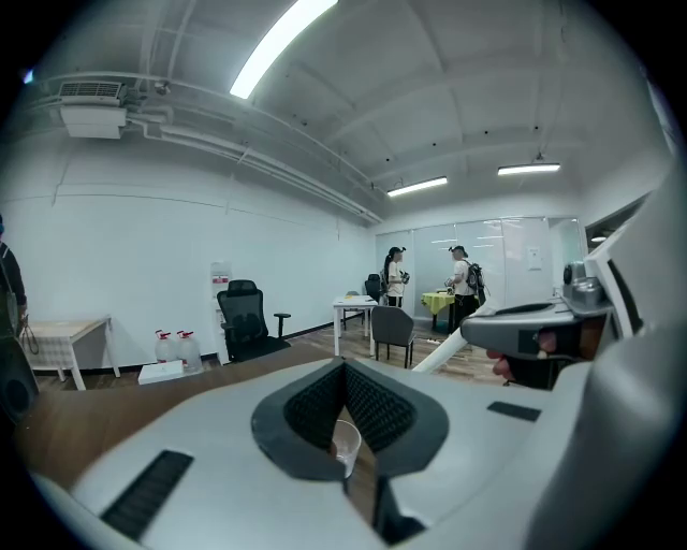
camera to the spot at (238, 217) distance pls Approximately 2.26 metres.
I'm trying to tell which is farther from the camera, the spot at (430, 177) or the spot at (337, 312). The spot at (430, 177), by depth.
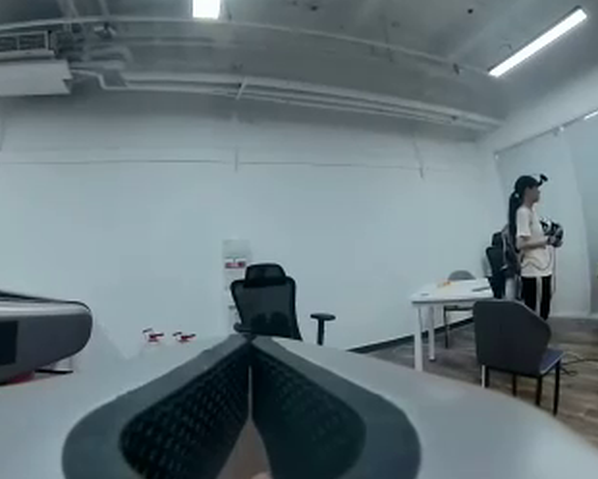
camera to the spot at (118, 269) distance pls Approximately 2.58 metres.
